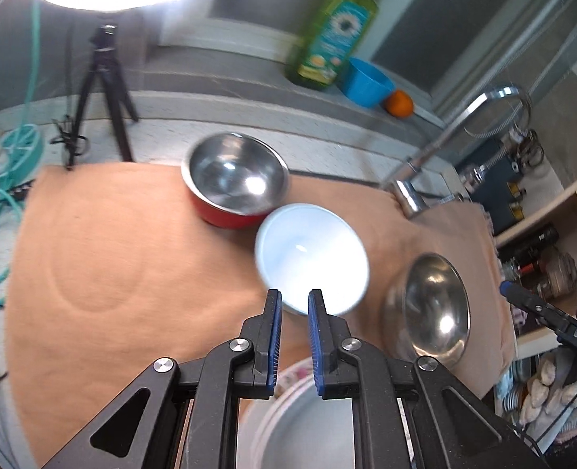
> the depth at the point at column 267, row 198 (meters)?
About 0.261 meters
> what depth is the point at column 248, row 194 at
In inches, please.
About 10.7 inches
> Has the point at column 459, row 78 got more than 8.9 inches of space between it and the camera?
Yes
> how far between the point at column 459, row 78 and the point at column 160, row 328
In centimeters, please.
About 85.6 centimeters
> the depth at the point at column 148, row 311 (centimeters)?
About 19.0 centimeters
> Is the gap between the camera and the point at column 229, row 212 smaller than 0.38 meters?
Yes
